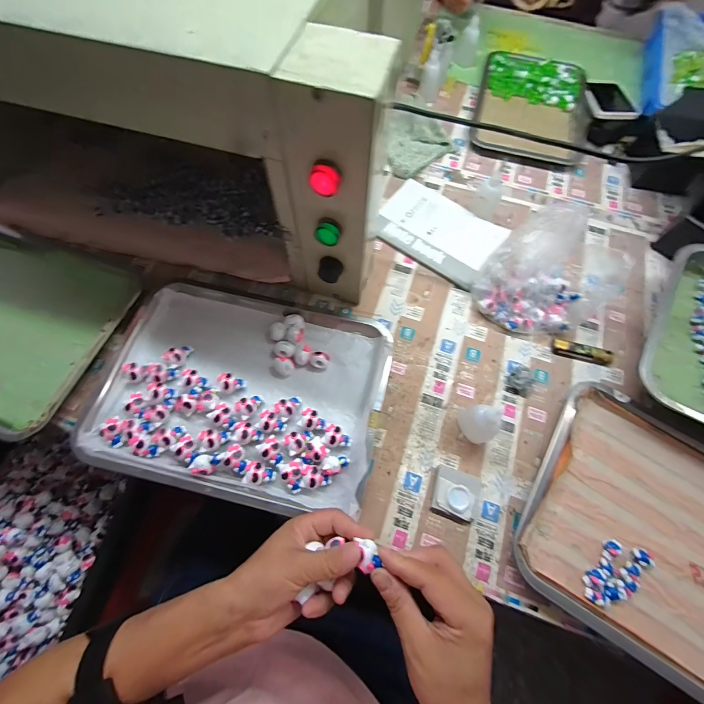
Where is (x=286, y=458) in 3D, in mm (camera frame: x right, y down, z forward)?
(-77, 126, 391)

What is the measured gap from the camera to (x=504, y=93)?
665 millimetres

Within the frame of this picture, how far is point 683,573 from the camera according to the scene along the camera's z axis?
14.16 inches

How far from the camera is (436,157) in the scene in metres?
0.603

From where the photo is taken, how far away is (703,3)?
4.326 ft

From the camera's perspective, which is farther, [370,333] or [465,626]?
[370,333]

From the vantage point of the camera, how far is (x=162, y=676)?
26.0 centimetres

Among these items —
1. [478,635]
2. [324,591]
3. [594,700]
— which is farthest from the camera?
[594,700]

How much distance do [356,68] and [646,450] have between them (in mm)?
529

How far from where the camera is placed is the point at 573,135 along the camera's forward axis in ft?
2.097

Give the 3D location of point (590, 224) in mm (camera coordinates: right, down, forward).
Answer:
(407, -218, 567)

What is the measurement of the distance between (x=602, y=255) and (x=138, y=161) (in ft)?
2.496

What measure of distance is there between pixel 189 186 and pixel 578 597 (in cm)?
73.6

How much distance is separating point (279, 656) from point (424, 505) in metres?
0.219

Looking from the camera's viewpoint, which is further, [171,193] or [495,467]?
[171,193]

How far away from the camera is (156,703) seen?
27.3 cm

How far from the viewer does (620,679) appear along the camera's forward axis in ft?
2.697

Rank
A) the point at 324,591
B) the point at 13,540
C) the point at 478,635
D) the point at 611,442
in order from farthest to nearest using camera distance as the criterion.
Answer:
the point at 13,540 > the point at 611,442 > the point at 324,591 > the point at 478,635

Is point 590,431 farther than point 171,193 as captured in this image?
No

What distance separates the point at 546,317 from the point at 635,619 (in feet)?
1.134

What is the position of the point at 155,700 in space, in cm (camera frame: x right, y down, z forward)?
(-16.2, 28.7, 27.4)

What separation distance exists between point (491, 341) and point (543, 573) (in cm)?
27.8

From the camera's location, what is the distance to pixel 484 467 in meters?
0.410
